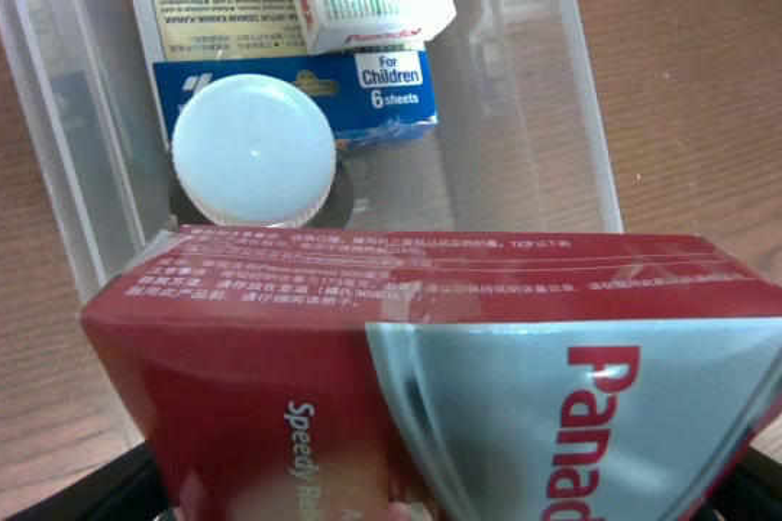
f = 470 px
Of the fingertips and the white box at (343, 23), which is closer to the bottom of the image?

the fingertips

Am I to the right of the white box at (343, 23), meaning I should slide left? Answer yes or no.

yes

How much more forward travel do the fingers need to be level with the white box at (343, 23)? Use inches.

4.1 in

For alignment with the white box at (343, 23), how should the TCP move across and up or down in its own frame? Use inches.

1.1 in left, 2.9 in up

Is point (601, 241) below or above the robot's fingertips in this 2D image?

above

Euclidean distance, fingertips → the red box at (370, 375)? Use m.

0.048 m

